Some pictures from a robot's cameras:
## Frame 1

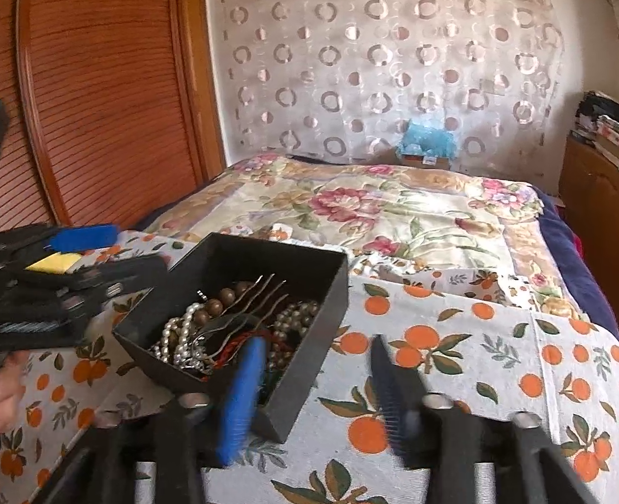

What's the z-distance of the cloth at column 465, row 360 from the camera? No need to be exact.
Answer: 19 centimeters
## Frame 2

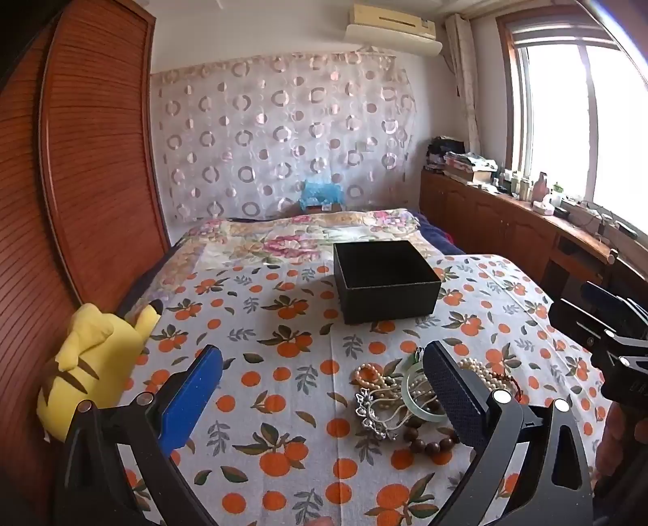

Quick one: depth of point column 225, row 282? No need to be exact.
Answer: 41 centimeters
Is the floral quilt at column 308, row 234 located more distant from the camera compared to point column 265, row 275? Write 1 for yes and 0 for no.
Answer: 1
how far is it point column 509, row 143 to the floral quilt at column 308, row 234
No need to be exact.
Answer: 178 centimeters
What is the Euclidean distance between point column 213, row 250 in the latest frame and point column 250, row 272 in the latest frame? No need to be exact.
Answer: 85 centimeters
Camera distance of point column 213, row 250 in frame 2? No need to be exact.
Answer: 116 centimeters
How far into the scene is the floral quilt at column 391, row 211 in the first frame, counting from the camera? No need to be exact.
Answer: 100 centimeters
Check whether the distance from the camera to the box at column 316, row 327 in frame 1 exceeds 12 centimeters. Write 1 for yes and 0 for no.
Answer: 1
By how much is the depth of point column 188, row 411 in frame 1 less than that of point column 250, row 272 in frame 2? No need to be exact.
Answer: 37 centimeters
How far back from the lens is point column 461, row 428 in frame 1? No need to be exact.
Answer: 6 centimeters
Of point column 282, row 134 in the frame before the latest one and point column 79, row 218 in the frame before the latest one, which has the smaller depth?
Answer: point column 79, row 218 in the frame before the latest one
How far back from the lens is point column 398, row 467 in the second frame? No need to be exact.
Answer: 16 centimeters
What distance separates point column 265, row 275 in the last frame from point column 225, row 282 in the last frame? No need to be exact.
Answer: 7 centimeters
